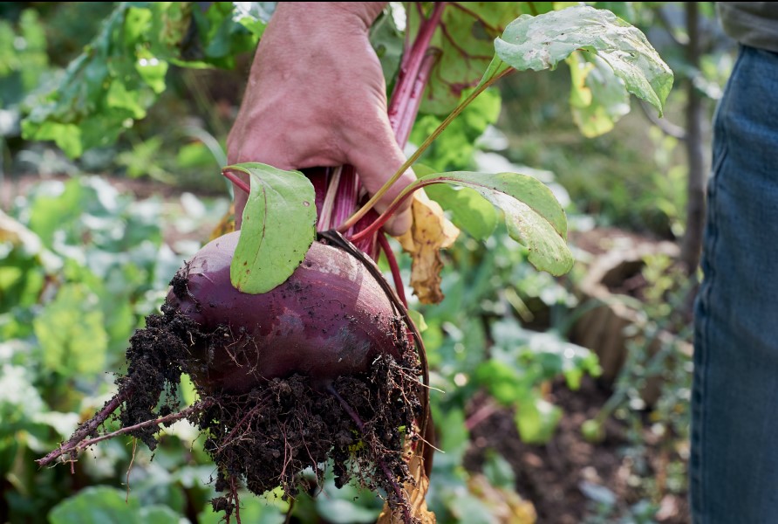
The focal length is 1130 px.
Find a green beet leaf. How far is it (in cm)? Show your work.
Position in the image: (586, 37)
Edges: (506, 29), (672, 72)
Span in pixels = √((672 − 506)² + (72 − 29)²) = 171 px
Real span ≈ 8.9 cm
Distance = focal length × real span ÷ span in pixels = 1130 × 8.9 ÷ 171 = 58.8 cm
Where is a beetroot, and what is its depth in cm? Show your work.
Position in the image: (287, 319)
Edges: (167, 301), (404, 326)
Span in pixels = √((404 − 167)² + (326 − 301)²) = 238 px
Real span ≈ 13.6 cm
Distance = focal length × real span ÷ span in pixels = 1130 × 13.6 ÷ 238 = 64.6 cm
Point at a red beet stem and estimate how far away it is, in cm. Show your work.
Position in the image: (392, 268)
Edges: (380, 233), (406, 307)
Span in pixels = √((406 − 380)² + (307 − 233)²) = 78 px
Real span ≈ 5.2 cm
Distance = focal length × real span ÷ span in pixels = 1130 × 5.2 ÷ 78 = 75.3 cm
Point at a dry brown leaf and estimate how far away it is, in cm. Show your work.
Position in the image: (427, 246)
Edges: (423, 191), (426, 303)
Span in pixels = √((426 − 423)² + (303 − 191)²) = 112 px
Real span ≈ 7.5 cm
Distance = focal length × real span ÷ span in pixels = 1130 × 7.5 ÷ 112 = 75.7 cm
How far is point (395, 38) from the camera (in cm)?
79.1
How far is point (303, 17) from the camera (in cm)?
70.9
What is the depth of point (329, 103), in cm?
67.8
